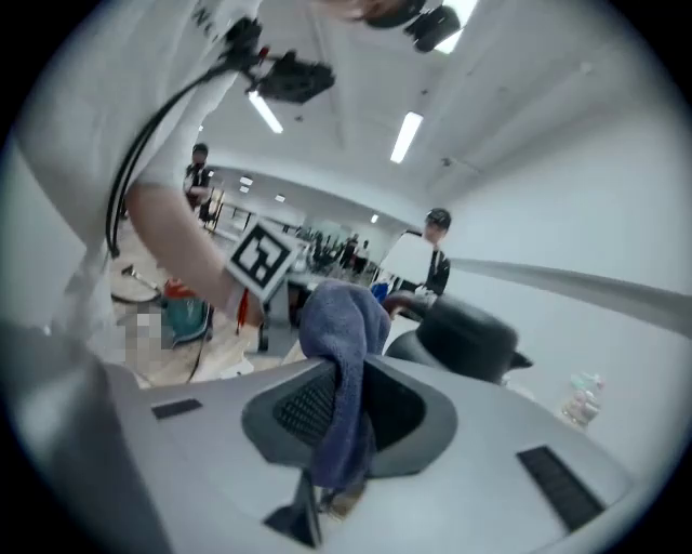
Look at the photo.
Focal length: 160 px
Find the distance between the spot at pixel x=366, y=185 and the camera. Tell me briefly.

The distance between the lens and the spot at pixel x=366, y=185 is 393.3 cm.

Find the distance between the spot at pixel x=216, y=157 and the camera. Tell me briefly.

The distance between the lens and the spot at pixel x=216, y=157 is 345.5 cm.

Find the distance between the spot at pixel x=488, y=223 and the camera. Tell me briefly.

The distance between the lens and the spot at pixel x=488, y=223 is 186.7 cm.

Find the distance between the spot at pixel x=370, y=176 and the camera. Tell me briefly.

The distance between the lens and the spot at pixel x=370, y=176 is 387.1 cm.

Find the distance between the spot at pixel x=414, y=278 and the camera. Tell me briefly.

The distance between the lens and the spot at pixel x=414, y=278 is 62.3 cm.

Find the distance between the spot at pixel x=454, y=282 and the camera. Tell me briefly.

The distance between the lens and the spot at pixel x=454, y=282 is 247.0 cm.

